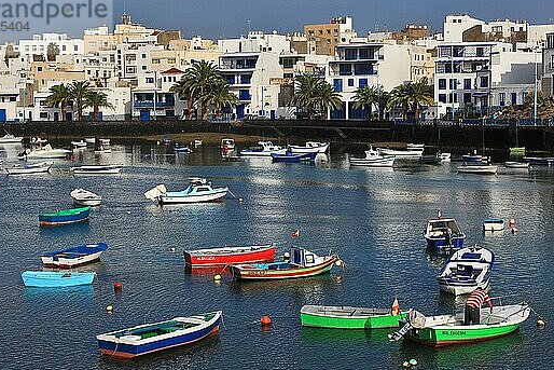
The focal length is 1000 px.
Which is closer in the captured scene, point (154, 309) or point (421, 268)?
point (154, 309)

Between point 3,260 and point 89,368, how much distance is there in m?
18.8

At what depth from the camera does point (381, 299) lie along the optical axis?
133ft

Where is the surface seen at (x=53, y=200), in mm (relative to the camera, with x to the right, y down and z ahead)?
(-16822, 1135, 74940)

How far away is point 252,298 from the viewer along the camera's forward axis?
4097cm

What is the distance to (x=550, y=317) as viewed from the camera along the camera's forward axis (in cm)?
3810

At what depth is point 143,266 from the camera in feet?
156

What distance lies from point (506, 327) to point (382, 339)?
4.36 m

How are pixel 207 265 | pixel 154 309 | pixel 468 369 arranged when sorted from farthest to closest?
pixel 207 265 → pixel 154 309 → pixel 468 369

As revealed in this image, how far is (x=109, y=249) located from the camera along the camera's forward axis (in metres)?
52.1

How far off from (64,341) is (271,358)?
756cm

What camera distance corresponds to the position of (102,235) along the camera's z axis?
5736 cm

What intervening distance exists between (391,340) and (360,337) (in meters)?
1.26

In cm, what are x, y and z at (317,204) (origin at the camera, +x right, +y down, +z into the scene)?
(287, 138, 7075)

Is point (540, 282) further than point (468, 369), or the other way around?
point (540, 282)

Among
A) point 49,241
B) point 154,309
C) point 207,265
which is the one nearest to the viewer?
point 154,309

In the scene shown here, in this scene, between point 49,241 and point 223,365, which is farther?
point 49,241

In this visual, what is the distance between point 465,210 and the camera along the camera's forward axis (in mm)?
66532

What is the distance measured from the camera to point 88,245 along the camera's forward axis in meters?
49.6

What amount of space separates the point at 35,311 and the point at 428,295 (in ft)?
52.1

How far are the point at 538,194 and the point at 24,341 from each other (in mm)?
49278

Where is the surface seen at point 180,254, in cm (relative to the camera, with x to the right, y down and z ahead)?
(-492, 352, 5081)

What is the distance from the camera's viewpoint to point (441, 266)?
1838 inches
